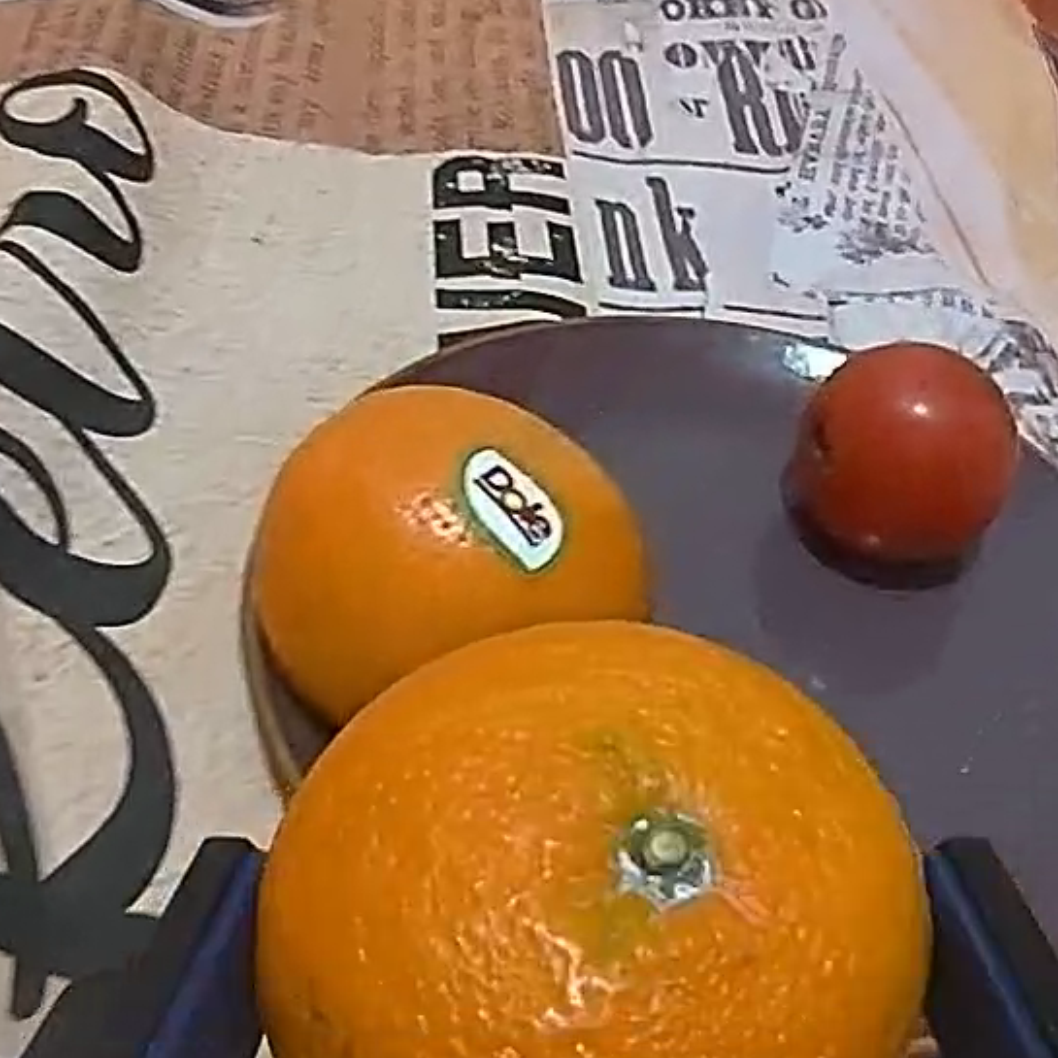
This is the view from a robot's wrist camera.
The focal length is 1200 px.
would the grey-purple plate near 1025,695 travel farther from the camera or closer to it on its way to the small orange near 595,897?
a: closer b: farther
a: closer
In the camera view, which way is the smooth red tomato near 907,451 from the small orange near 595,897: left or right?
a: left b: right
b: right
Is the smooth red tomato near 907,451 narrow enough relative to a 80 millimeters gripper opening?
a: No b: Yes
b: Yes
